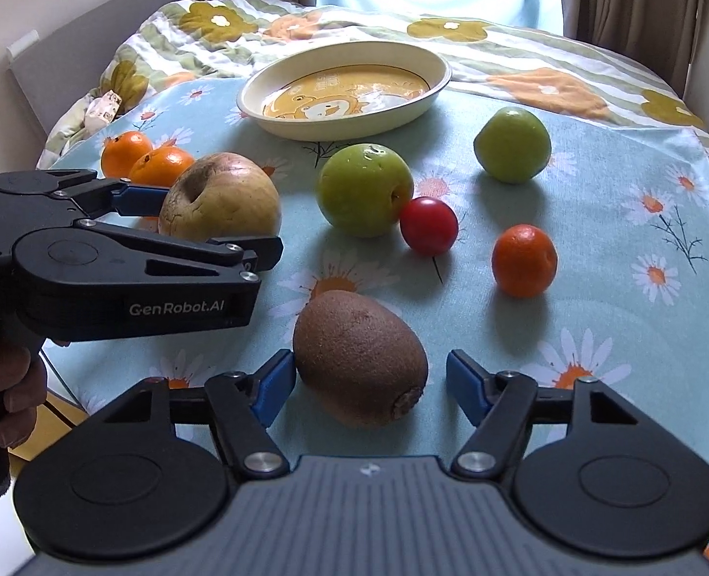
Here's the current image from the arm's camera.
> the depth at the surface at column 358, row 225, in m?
0.193
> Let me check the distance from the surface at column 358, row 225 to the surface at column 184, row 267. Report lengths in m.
0.102
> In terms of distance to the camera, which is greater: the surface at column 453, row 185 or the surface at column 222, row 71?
surface at column 222, row 71
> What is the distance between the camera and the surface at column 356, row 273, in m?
0.201
